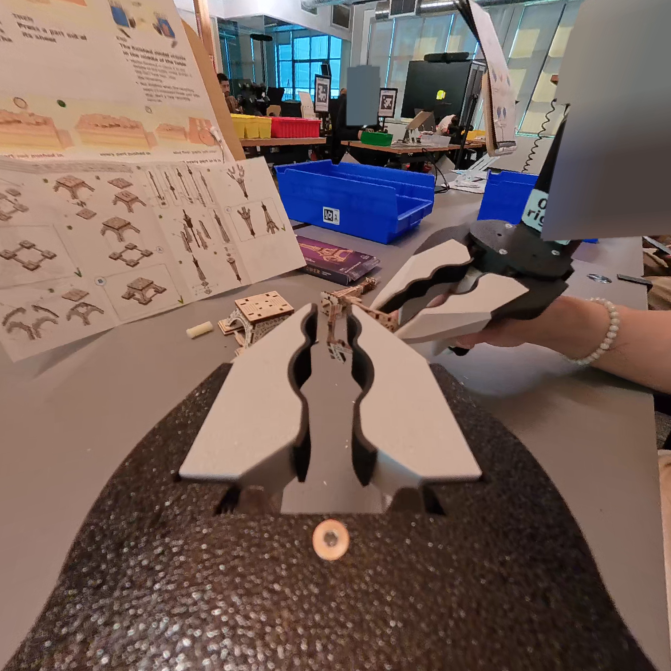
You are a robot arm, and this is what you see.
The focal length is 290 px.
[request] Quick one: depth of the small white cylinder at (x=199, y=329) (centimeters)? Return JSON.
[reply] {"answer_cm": 31.0}
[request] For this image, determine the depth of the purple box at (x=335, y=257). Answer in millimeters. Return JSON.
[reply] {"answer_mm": 461}
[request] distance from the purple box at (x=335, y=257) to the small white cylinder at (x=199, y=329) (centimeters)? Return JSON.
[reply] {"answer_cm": 23.9}
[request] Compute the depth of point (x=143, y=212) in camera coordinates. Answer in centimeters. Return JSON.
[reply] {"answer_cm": 33.1}
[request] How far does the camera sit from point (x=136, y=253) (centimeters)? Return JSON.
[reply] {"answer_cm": 32.4}
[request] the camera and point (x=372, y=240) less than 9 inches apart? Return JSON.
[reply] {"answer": false}
